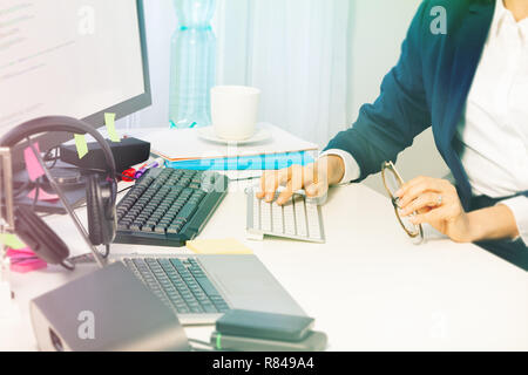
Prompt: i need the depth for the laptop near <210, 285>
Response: Depth: 1288 mm.

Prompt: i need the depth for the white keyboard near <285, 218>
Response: Depth: 1548 mm.

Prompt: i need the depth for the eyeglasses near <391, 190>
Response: Depth: 1598 mm.

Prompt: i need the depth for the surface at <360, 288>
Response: Depth: 1336 mm.

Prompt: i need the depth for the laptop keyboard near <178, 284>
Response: Depth: 1276 mm.

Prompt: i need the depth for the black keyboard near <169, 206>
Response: Depth: 1539 mm.

